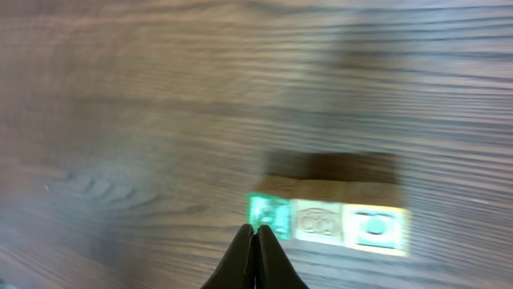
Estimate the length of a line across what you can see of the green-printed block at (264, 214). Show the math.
True size ≈ 2.9 cm
Edge pixels: (247, 210), (291, 220)
Apparent size = √((291 - 247)² + (220 - 210)²) = 45 px
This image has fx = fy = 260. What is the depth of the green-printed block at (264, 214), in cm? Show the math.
Depth = focal length × true size / apparent size = 260 × 2.9 / 45 = 16.8 cm
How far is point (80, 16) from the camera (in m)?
0.223
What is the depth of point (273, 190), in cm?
17.2
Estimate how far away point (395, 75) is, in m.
0.143
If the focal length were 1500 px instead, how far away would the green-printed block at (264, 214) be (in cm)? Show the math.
Depth = focal length × true size / apparent size = 1500 × 2.9 / 45 = 96.7 cm
